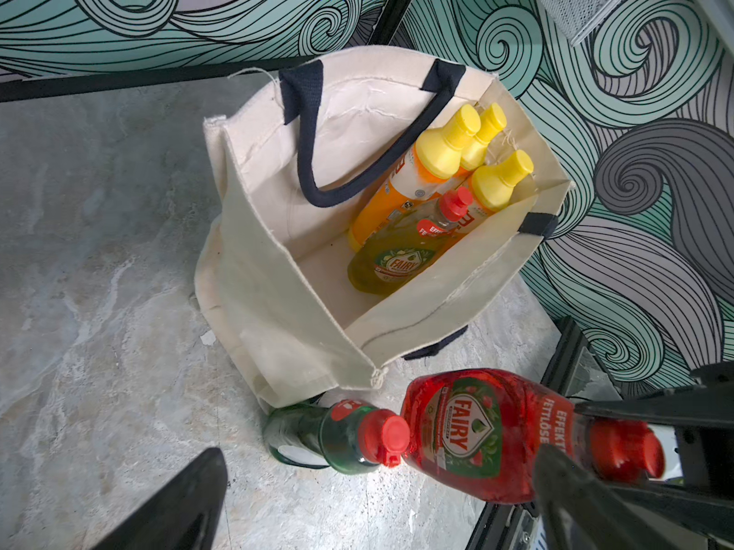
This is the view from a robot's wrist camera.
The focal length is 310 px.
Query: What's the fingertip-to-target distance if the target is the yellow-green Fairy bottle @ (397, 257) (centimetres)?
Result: 29.7
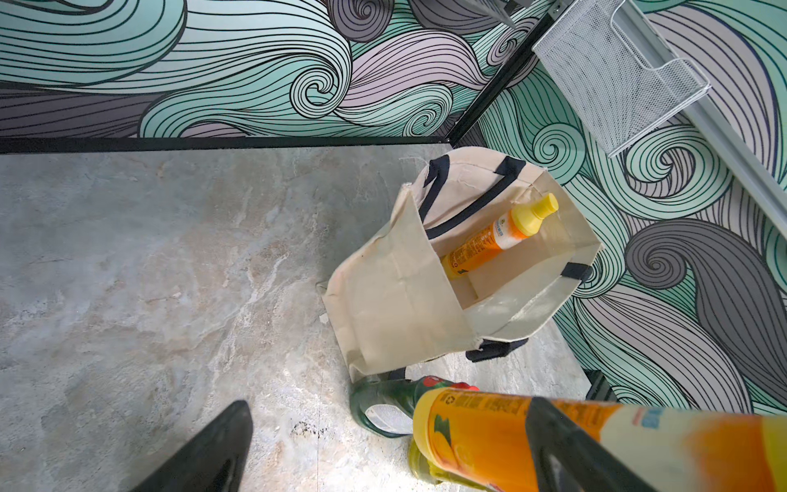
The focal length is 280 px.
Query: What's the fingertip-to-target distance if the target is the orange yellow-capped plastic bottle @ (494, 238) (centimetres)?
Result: 43.7
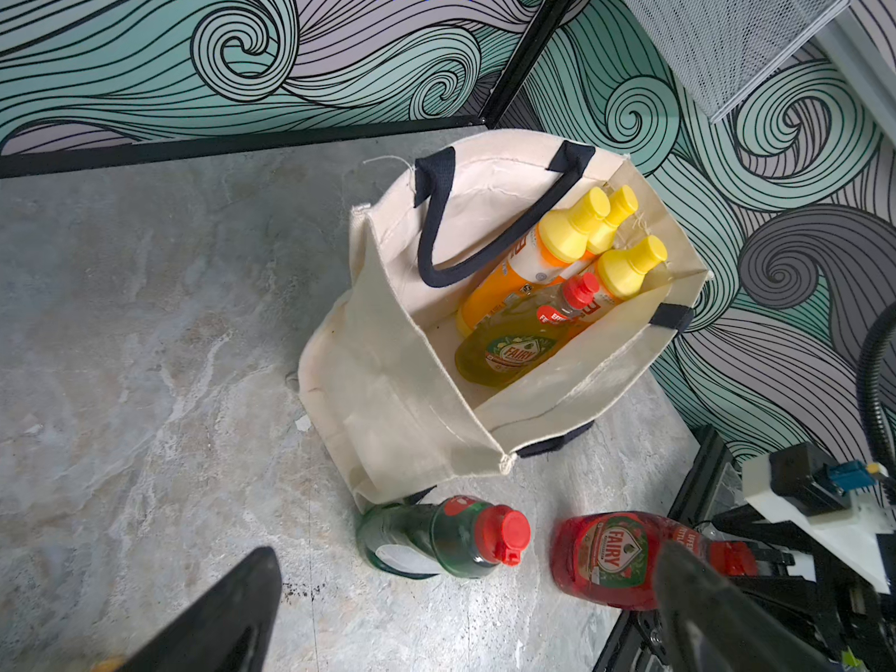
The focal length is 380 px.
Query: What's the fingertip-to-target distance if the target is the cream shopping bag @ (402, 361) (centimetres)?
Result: 12.6
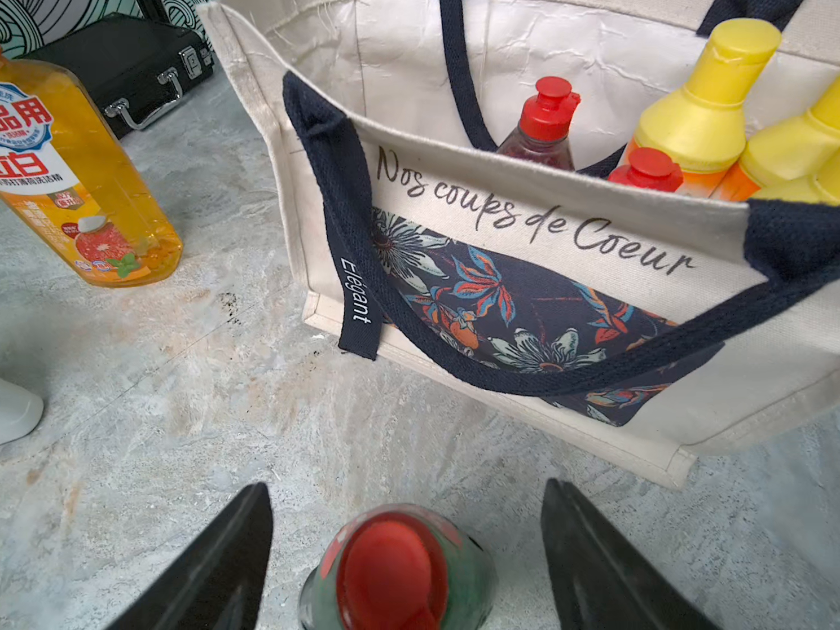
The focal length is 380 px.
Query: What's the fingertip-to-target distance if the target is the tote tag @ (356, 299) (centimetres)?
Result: 22.3
